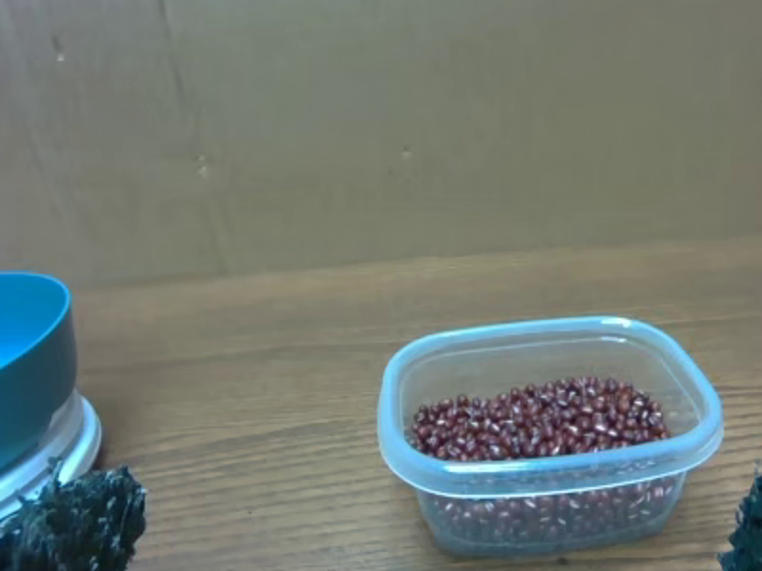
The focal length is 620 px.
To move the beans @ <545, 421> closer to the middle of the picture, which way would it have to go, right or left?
left

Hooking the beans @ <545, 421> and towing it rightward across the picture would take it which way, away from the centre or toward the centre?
away from the centre

